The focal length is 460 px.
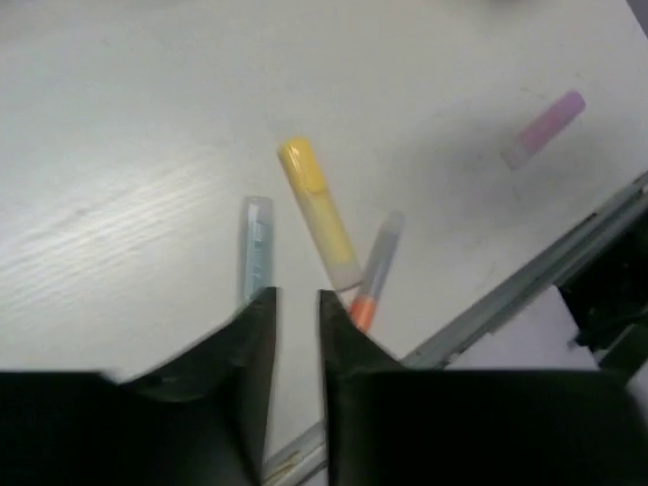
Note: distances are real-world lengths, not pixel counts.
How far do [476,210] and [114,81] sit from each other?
0.304m

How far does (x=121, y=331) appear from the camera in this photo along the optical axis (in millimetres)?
281

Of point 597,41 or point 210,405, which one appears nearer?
point 210,405

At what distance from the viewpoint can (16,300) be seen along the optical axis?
263 millimetres

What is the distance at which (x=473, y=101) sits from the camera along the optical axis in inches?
16.85

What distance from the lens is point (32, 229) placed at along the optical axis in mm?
273

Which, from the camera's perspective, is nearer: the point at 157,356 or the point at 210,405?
the point at 210,405

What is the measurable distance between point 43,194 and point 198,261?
10.4 cm

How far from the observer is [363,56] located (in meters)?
0.391

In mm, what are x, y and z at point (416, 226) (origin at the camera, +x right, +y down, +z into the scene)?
(76, -13, 377)

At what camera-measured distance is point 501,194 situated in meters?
0.418

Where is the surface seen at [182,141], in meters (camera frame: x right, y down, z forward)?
(-0.099, -0.071, 0.319)

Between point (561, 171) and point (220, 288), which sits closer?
point (220, 288)

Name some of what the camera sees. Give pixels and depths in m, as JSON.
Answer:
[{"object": "green highlighter", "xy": [255, 248], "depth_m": 0.311}, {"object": "orange", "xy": [375, 273], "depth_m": 0.340}]

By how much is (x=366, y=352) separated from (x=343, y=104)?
314mm

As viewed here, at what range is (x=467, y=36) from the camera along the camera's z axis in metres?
0.442

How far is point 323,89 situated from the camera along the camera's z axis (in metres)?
0.370

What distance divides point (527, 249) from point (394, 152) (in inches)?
6.04
